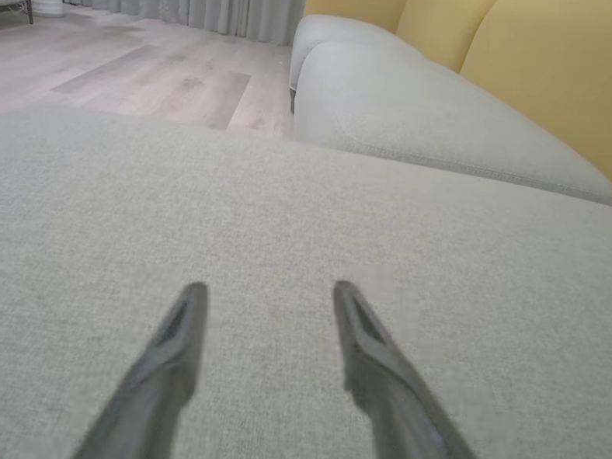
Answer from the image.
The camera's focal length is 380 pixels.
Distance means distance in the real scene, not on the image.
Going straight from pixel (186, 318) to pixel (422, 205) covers 30 cm.
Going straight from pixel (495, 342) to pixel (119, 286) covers 22 cm.
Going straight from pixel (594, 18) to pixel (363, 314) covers 123 cm.
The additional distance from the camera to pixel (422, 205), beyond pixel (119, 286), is 15 cm.
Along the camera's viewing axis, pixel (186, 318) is 8 cm out.
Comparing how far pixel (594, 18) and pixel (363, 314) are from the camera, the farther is pixel (594, 18).
